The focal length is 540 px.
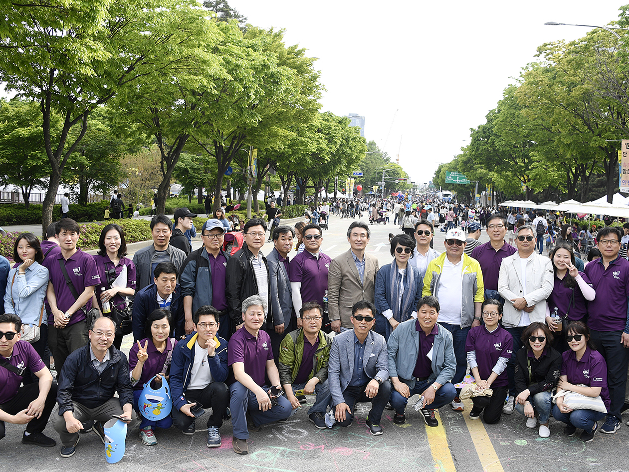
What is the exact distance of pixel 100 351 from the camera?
4.62 m

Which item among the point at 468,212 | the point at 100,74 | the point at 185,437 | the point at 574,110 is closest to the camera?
the point at 185,437

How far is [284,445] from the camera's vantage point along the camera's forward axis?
183 inches

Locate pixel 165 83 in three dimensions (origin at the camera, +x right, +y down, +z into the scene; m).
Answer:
(-4.63, -4.76, 16.82)

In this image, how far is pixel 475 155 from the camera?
52842 millimetres

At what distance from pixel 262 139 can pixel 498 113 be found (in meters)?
27.8

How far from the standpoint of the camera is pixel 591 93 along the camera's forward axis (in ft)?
81.0

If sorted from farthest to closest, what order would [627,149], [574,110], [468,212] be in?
[468,212] → [574,110] → [627,149]

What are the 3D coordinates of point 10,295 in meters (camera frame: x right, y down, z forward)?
(-2.88, 0.56, 5.15)

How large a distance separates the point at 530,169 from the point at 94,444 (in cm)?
4640

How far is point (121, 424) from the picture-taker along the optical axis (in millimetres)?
4477

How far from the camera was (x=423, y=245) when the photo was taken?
621 cm

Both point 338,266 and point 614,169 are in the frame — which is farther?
point 614,169

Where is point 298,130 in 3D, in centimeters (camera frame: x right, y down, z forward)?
(-100, -664, 3381)

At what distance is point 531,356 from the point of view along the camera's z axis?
5148 millimetres

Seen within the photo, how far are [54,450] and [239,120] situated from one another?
732 inches

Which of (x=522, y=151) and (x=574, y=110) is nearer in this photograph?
(x=574, y=110)

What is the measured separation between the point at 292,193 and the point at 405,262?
62789mm

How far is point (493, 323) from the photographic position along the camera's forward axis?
5194 millimetres

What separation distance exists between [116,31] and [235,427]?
1355 cm

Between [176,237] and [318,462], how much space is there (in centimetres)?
507

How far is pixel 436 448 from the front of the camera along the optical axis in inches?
181

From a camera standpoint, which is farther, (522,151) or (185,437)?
(522,151)
